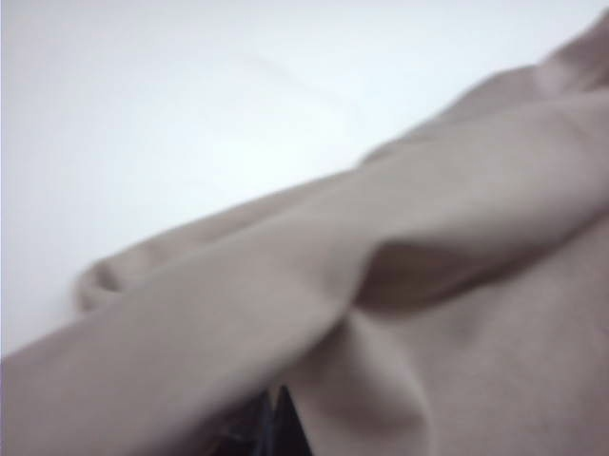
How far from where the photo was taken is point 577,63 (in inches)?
8.91

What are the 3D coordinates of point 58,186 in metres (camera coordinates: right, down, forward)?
(-0.087, -0.015, 0.149)

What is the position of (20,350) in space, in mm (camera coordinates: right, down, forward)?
(-92, 38, 136)

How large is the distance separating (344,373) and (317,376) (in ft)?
0.04

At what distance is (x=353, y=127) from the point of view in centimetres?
18.6

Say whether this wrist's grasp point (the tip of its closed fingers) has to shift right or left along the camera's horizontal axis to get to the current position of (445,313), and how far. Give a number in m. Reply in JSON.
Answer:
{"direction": "right", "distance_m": 0.072}

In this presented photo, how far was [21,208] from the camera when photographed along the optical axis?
0.474 feet

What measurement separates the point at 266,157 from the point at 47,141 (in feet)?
0.25

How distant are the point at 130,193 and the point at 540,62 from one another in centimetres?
20.8

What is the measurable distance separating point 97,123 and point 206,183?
44mm

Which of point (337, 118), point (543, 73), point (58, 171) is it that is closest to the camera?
point (58, 171)

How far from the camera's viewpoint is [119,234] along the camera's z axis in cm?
15.1

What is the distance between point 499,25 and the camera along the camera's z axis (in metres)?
0.22

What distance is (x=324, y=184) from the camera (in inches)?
6.94

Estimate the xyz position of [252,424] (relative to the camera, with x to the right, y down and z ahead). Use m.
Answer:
(-0.011, 0.037, 0.082)

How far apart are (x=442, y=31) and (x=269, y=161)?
11.3 centimetres

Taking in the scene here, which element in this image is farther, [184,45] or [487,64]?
[487,64]

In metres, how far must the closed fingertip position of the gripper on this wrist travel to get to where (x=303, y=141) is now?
0.11

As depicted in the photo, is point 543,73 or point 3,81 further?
point 543,73

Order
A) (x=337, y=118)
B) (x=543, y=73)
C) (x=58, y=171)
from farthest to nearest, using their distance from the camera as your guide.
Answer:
1. (x=543, y=73)
2. (x=337, y=118)
3. (x=58, y=171)

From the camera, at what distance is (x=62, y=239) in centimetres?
14.6

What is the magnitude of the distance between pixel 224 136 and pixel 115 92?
0.04m

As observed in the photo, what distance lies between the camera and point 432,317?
20.3cm

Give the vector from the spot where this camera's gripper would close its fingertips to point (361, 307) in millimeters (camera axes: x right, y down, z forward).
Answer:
(31, -3, 98)

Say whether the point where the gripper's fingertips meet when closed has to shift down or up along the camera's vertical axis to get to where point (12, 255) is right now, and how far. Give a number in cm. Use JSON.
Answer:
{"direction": "up", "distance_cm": 2.9}

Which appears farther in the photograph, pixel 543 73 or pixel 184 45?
pixel 543 73

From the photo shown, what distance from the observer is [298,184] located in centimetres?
17.3
